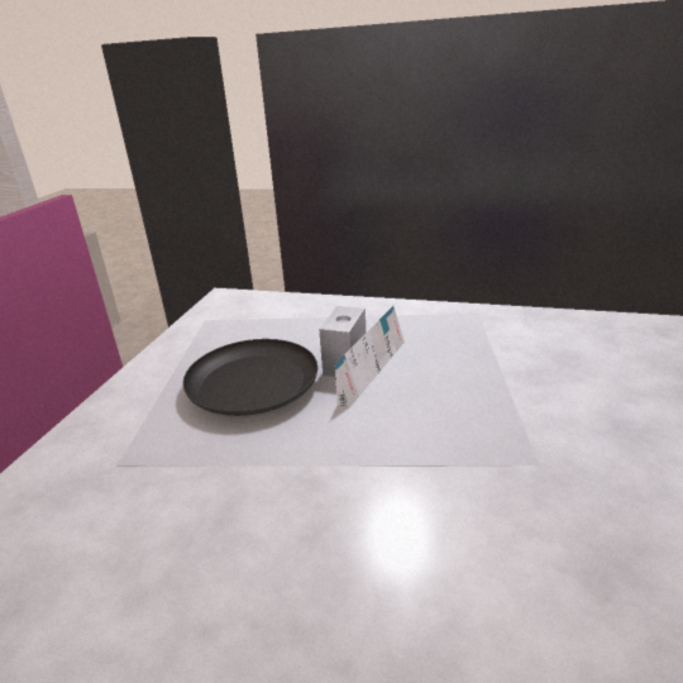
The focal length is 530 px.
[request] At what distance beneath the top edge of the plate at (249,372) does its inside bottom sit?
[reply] Approximately 1.5 cm
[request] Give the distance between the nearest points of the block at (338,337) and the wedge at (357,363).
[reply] Approximately 0.8 cm
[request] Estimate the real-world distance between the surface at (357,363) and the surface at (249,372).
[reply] Approximately 13.3 cm
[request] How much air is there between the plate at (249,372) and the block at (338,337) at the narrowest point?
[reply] Approximately 0.5 cm
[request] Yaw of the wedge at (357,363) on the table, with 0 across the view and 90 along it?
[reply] Approximately 62 degrees
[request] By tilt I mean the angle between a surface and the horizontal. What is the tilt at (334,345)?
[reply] Approximately 90 degrees
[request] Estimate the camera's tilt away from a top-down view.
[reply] Approximately 61 degrees
